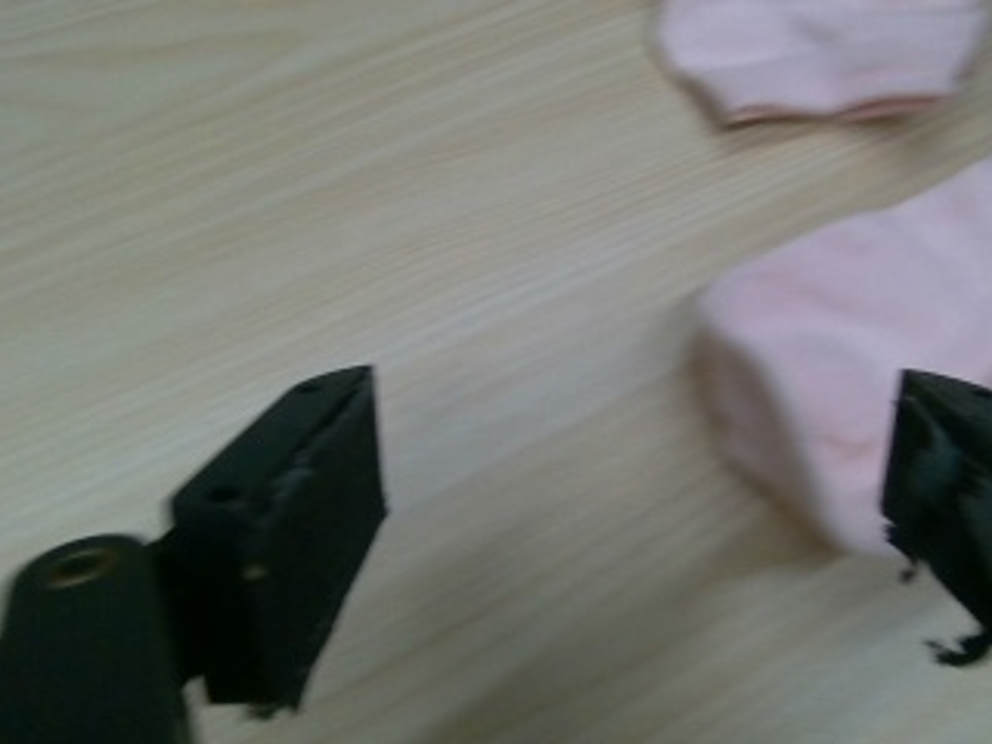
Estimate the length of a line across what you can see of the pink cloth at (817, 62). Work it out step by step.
Physical size ≈ 7.9 cm
Edges: (668, 62), (968, 62)
Apparent size = 968 - 668 = 300 px
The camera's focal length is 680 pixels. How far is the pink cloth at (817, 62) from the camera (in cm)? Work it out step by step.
Distance = focal length * physical size / apparent size = 680 * 7.9 / 300 = 17.9 cm
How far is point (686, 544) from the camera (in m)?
0.128
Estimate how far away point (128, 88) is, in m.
0.168
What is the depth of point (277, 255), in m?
0.151
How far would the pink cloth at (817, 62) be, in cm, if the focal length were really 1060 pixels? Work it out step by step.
Distance = focal length * physical size / apparent size = 1060 * 7.9 / 300 = 27.9 cm
